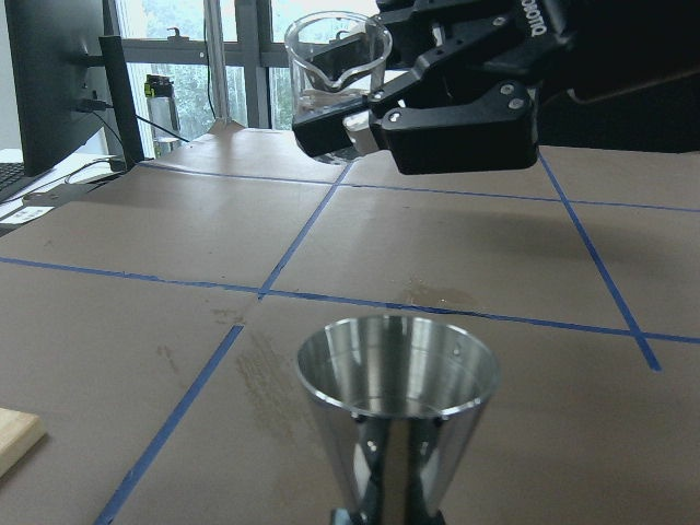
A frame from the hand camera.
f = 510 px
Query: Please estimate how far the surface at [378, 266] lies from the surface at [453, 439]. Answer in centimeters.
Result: Taking depth into account, the surface at [378, 266] and the surface at [453, 439] are 44.1 cm apart.
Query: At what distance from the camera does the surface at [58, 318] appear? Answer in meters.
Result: In camera coordinates, the surface at [58, 318] has a depth of 0.523 m.
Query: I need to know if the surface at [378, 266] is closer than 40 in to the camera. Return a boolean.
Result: True
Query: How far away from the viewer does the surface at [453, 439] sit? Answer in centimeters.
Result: Measured from the camera, the surface at [453, 439] is 20.4 cm away.
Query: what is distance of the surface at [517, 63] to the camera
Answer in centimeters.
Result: In camera coordinates, the surface at [517, 63] has a depth of 19.4 cm.
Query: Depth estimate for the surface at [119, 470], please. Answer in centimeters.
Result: The range from the camera to the surface at [119, 470] is 35.5 cm.
